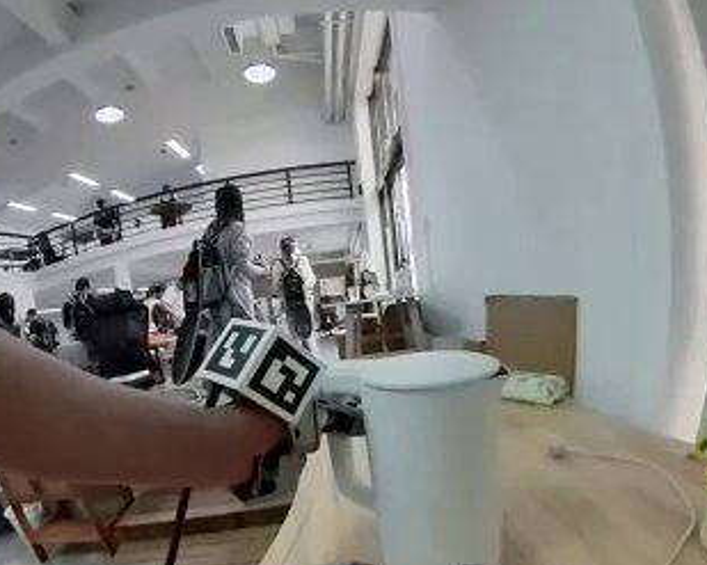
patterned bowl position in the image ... Not in frame.
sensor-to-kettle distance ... 258 mm.
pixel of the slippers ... Not in this picture.
